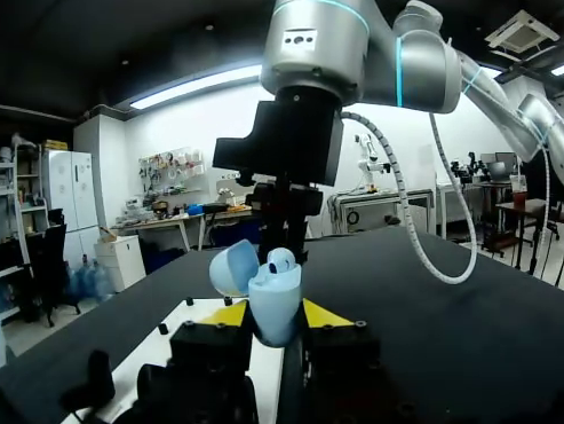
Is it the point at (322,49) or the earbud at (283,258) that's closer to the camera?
earbud at (283,258)
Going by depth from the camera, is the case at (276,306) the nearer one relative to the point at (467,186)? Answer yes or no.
Yes
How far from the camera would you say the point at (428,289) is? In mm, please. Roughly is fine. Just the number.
273
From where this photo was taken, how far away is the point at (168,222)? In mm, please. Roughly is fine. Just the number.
2671
